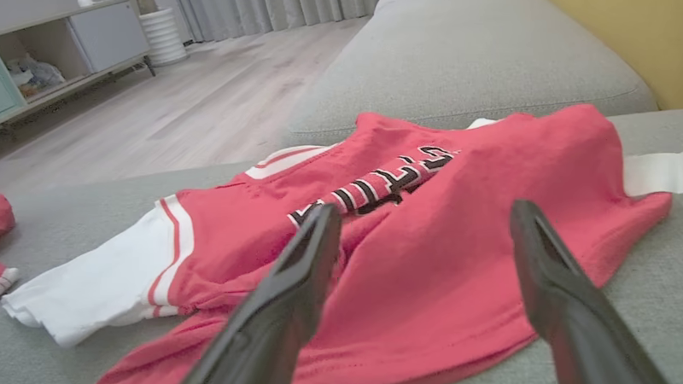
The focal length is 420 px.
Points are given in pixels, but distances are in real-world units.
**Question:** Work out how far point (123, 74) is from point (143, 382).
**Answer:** approximately 343 centimetres

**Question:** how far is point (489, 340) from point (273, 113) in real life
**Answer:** approximately 169 centimetres

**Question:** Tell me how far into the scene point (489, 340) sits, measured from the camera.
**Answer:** approximately 18 centimetres

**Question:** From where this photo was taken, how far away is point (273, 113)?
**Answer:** approximately 179 centimetres

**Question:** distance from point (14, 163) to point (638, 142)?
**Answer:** approximately 236 centimetres

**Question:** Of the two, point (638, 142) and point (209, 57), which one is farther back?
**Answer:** point (209, 57)

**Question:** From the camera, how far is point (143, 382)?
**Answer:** approximately 22 centimetres

